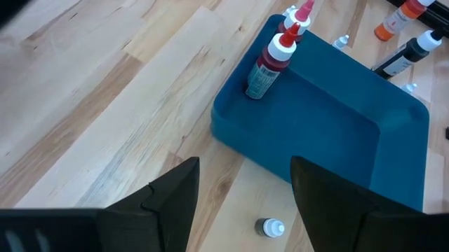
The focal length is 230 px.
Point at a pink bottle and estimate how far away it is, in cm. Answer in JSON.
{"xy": [298, 15], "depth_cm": 25.9}
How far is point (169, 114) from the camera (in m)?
0.285
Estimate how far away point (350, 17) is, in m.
0.464
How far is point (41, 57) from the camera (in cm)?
27.0
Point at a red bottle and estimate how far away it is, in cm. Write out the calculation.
Location: (273, 60)
Edge pixels: (262, 50), (284, 68)
Span in pixels = √((284 − 262)² + (68 − 50)²) = 28 px
True span ≈ 3.3 cm
Depth = focal length × true span ÷ span in pixels = 230 × 3.3 ÷ 28 = 27.1 cm
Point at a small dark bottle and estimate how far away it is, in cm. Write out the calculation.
Location: (414, 51)
Edge pixels: (402, 44), (413, 62)
Span in pixels = √((413 − 402)² + (62 − 44)²) = 21 px
True span ≈ 3.3 cm
Depth = focal length × true span ÷ span in pixels = 230 × 3.3 ÷ 21 = 36.1 cm
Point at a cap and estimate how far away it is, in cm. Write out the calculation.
Location: (428, 42)
Edge pixels: (422, 34), (435, 47)
Span in pixels = √((435 − 422)² + (47 − 34)²) = 18 px
True span ≈ 2.6 cm
Depth = focal length × true span ÷ span in pixels = 230 × 2.6 ÷ 18 = 33.2 cm
